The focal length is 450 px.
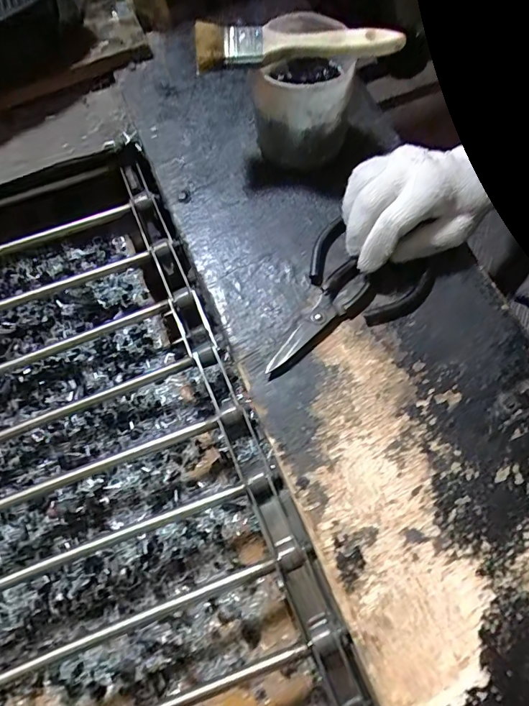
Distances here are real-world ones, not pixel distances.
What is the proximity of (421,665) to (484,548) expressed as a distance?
0.302ft

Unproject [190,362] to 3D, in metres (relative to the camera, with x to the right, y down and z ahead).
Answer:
(-0.071, 0.009, 0.435)

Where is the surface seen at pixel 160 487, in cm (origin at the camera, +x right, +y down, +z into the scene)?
(-10.5, 13.6, 45.6)

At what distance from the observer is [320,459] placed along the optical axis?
358 millimetres

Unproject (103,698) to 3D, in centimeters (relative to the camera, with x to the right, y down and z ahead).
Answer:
(-14.9, 31.8, 41.4)

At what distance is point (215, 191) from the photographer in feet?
1.477

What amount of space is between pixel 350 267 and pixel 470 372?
0.137 meters

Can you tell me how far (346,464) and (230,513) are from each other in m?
0.151

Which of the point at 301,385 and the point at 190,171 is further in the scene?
the point at 190,171

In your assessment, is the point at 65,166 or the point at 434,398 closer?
the point at 434,398

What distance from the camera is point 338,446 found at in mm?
361

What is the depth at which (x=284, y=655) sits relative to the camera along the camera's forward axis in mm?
351

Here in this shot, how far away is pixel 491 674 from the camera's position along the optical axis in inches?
12.10

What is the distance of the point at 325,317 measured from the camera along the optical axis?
15.31 inches

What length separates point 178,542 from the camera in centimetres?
44.0

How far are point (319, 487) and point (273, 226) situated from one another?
244 millimetres

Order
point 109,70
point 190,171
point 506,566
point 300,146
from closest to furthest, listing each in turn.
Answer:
1. point 506,566
2. point 300,146
3. point 190,171
4. point 109,70

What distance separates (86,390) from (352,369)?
276mm

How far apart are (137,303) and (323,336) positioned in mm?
250

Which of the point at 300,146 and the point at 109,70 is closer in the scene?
the point at 300,146

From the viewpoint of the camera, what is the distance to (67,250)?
0.569 metres

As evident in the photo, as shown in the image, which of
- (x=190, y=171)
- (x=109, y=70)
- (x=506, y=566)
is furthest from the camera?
(x=109, y=70)

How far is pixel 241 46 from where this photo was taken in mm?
358
